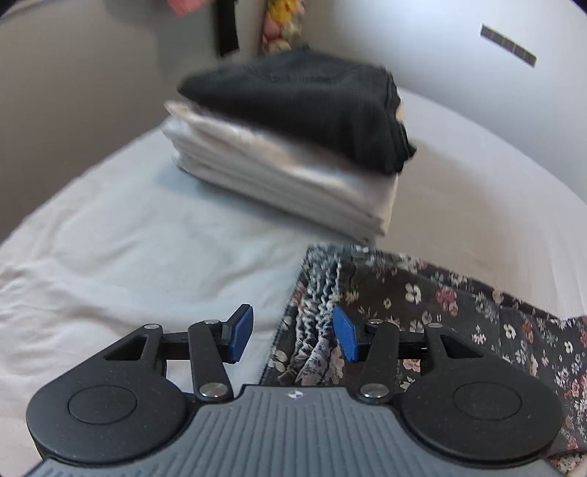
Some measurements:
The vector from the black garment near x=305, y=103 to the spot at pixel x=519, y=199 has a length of 591 millimetres.
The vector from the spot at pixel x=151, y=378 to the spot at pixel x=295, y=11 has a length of 2053 millimetres.
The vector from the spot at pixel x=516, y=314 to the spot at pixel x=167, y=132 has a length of 478 millimetres.
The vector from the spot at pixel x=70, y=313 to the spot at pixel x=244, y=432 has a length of 233 millimetres.
